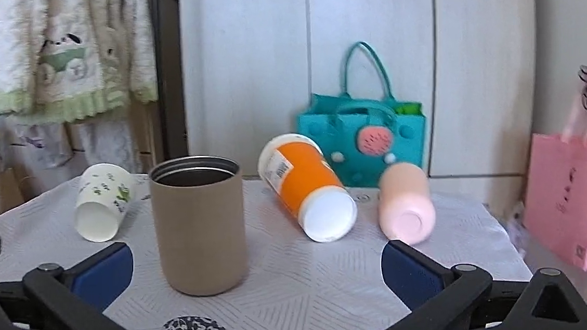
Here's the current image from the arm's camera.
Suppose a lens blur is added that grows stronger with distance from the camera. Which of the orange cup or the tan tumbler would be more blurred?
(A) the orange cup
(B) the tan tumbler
(A)
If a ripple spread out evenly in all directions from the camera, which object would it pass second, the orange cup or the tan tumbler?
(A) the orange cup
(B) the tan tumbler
(A)
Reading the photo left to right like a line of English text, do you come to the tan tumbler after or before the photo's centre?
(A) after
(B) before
(B)
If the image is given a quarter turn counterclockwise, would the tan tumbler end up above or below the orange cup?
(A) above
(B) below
(B)
